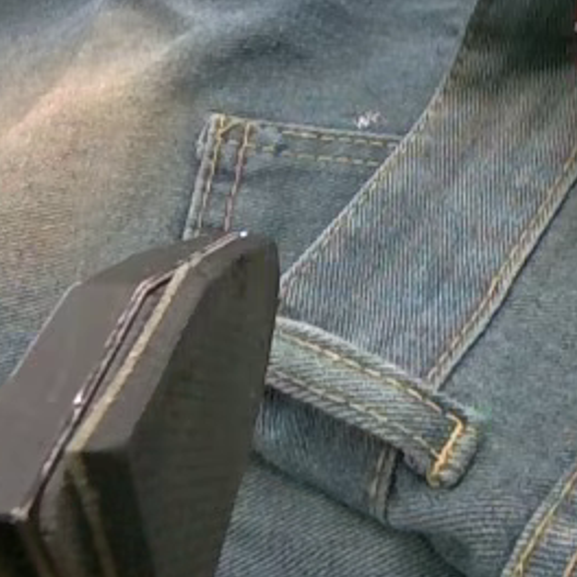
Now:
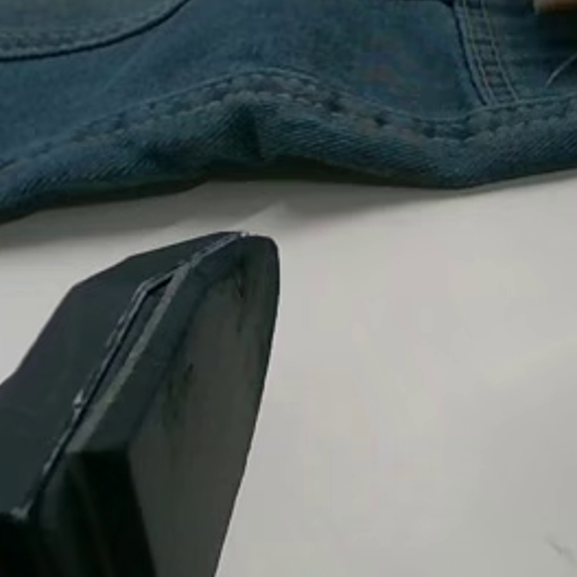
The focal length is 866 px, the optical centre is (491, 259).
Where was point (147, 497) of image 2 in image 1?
on the gripper
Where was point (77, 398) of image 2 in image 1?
on the gripper
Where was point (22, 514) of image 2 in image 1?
on the gripper
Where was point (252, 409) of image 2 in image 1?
on the gripper
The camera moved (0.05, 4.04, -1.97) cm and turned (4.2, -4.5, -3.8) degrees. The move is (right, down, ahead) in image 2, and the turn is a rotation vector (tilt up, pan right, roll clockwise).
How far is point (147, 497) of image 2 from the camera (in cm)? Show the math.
Match in image 1: it moves with the camera, so can't triangulate
Estimated depth ~ 6.1 cm
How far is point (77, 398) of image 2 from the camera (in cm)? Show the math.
Match in image 1: it moves with the camera, so can't triangulate
Estimated depth ~ 6.1 cm
